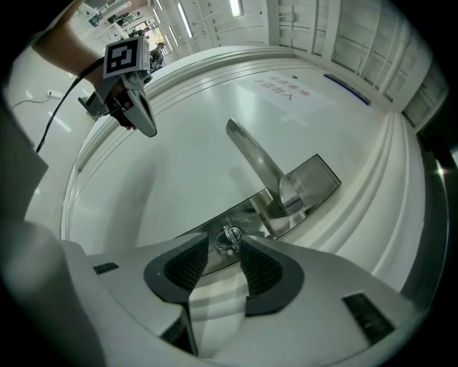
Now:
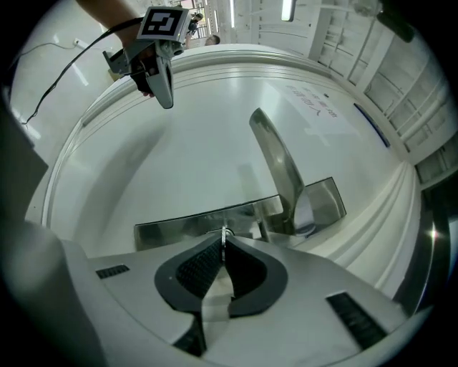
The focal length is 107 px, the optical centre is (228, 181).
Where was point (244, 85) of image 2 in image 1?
[217, 93]
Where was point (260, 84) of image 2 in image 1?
[231, 87]
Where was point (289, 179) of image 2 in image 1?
[269, 172]
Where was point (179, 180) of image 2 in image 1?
[183, 197]
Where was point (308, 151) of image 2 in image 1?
[289, 138]
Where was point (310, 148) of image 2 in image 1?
[290, 134]
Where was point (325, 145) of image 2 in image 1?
[304, 127]
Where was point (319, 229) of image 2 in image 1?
[319, 204]
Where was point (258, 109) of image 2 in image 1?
[230, 119]
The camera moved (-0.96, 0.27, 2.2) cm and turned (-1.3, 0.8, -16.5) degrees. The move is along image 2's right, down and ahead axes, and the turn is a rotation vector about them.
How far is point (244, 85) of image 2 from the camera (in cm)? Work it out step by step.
Same point in image 1: (217, 93)
Lens distortion: too large to triangulate
Depth ≈ 27.4 cm
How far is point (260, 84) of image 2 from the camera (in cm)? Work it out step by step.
Same point in image 1: (231, 87)
Lens distortion: too large to triangulate
Depth ≈ 28.0 cm
